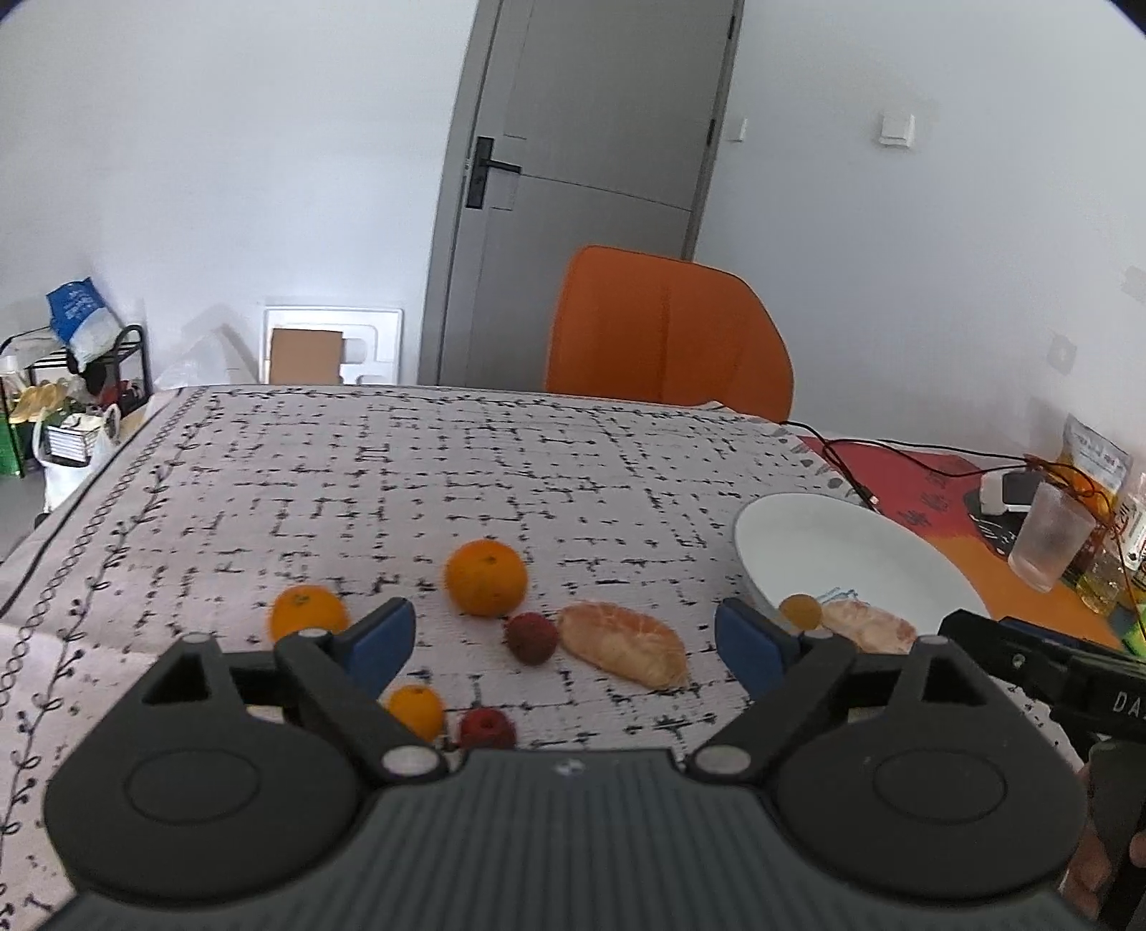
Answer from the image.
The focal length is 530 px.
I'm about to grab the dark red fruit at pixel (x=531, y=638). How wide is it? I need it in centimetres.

2.6 cm.

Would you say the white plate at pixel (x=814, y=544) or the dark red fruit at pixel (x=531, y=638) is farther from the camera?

The white plate.

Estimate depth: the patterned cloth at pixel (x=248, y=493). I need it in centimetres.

31.4 cm.

